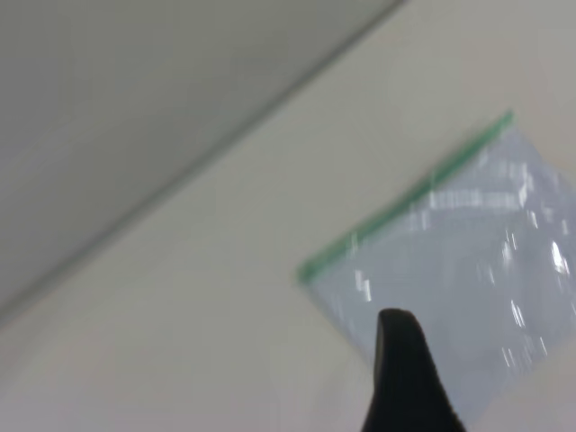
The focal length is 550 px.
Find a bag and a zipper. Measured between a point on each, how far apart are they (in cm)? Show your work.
Bag: pixel (468, 243), depth ~ 62.3 cm
Zipper: pixel (405, 198), depth ~ 62.4 cm
Gap across the image ~ 8.7 cm
Depth gap = 62.4 - 62.3 = 0.1 cm
Total distance = sqrt(gap across the image**2 + depth gap**2) = sqrt(8.7**2 + 0.1**2) = 8.7 cm
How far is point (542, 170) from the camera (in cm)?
64.3
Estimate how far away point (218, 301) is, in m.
0.621
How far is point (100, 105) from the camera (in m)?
0.482
